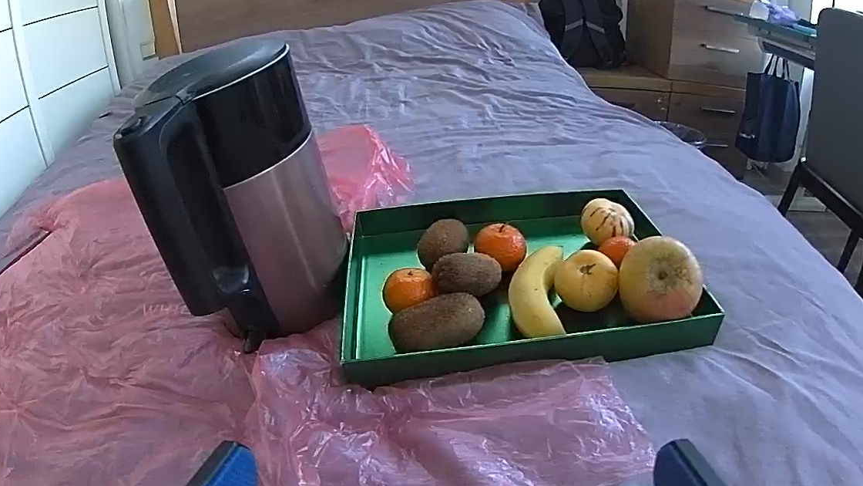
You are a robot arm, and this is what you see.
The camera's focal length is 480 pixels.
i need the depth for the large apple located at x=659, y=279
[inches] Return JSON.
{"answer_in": 13.2}
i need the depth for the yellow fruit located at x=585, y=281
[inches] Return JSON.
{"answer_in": 14.3}
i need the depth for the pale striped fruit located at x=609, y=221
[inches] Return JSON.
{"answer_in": 16.9}
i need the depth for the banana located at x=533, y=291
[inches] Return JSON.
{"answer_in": 14.3}
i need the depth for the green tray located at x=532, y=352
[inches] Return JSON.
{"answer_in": 12.9}
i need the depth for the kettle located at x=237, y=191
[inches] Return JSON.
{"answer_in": 12.0}
